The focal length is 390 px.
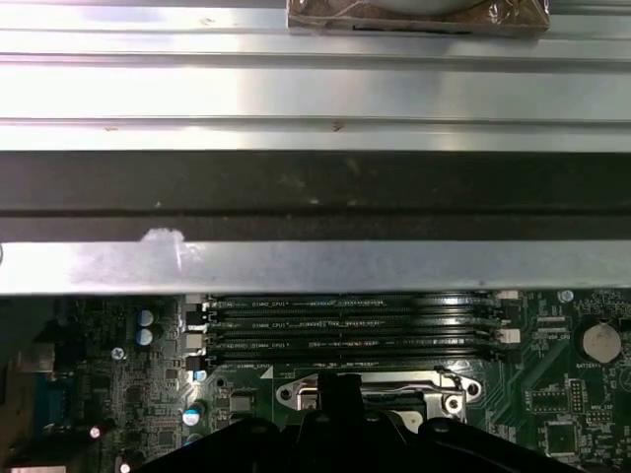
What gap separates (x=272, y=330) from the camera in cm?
19.4

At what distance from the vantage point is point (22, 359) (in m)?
0.17

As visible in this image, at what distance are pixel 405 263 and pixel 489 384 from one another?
0.18m

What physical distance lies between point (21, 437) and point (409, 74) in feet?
0.90

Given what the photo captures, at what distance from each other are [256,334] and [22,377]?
0.338 feet

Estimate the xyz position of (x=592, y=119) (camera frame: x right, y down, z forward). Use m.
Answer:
(0.173, -0.075, 0.241)

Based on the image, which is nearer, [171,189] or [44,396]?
[171,189]

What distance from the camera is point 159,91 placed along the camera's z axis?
0.766 feet

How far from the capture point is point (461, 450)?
9.1 cm

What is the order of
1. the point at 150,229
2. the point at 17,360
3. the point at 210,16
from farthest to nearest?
the point at 210,16, the point at 17,360, the point at 150,229

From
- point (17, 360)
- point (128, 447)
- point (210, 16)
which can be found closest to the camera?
point (17, 360)

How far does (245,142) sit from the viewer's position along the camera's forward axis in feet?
0.78

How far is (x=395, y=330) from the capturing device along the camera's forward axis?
19.7 cm

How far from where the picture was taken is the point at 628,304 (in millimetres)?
204

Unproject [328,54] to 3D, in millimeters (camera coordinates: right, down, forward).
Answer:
(10, -114, 239)

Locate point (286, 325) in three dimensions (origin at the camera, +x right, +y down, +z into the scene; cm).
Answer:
(-1.3, 4.2, 19.5)

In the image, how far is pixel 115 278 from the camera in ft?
0.17

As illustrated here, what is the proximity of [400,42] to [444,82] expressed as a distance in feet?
0.12

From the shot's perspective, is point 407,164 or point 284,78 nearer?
point 407,164

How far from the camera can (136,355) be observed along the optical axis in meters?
0.19

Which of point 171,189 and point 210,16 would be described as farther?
point 210,16

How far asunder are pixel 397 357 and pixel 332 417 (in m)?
0.09

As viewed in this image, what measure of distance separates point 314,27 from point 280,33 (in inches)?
0.82
